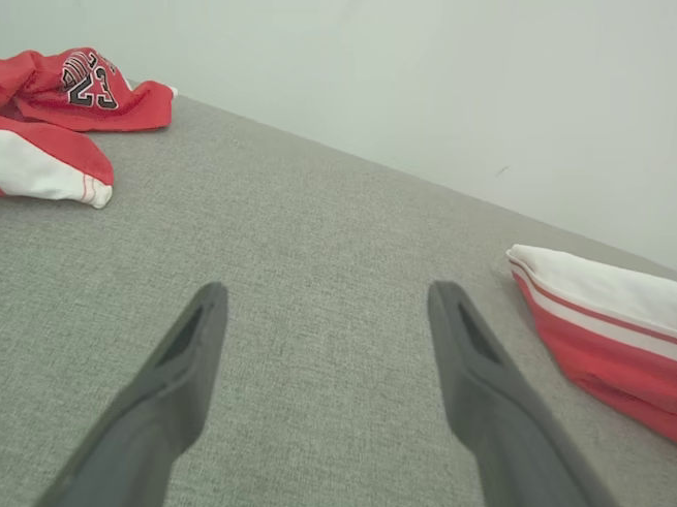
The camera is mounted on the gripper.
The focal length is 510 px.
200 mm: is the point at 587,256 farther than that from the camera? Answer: yep
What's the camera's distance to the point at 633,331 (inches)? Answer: Somewhere near 10.9 in.
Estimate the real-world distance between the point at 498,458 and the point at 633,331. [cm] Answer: Somewhere around 24.7 cm.
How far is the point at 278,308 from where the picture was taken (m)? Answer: 0.263 m from the camera.
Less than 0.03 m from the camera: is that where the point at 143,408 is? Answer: nope
